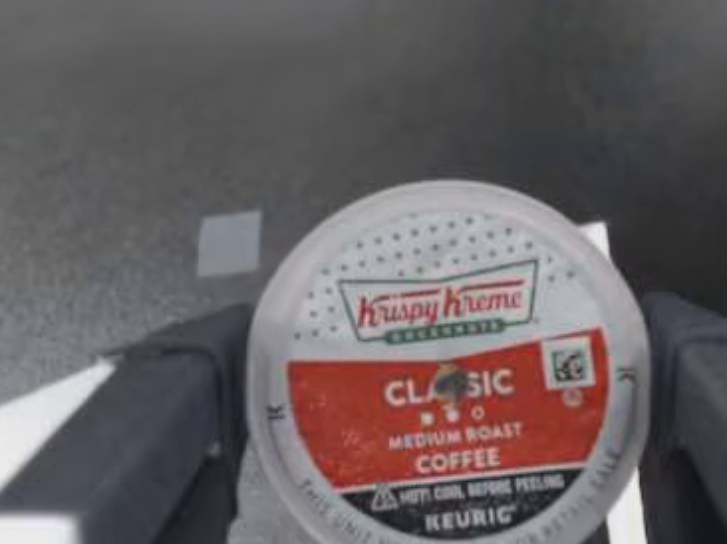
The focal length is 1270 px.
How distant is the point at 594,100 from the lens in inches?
14.98

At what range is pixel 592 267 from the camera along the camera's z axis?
4.63 inches

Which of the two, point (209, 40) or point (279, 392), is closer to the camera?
point (279, 392)

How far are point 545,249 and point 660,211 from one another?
245 mm

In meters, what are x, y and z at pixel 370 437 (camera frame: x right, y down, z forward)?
(0.001, 0.016, 0.119)

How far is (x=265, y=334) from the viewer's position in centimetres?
12.1

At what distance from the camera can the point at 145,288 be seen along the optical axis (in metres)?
0.377

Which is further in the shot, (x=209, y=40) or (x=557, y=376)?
(x=209, y=40)

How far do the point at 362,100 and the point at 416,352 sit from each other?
0.288 m

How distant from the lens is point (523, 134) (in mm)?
379

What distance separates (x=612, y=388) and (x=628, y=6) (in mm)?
303

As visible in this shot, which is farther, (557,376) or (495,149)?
(495,149)

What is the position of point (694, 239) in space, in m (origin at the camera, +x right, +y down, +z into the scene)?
(0.091, -0.009, 0.346)

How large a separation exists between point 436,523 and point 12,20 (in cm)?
37.8

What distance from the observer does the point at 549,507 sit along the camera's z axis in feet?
0.382

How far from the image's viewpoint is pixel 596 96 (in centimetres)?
38.1

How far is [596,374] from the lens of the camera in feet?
0.383

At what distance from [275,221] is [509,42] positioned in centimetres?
9.4

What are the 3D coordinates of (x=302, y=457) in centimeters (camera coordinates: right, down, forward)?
(-0.6, 1.8, 12.0)

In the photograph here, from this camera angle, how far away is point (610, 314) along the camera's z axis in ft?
0.384

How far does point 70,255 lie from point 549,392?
0.294 metres
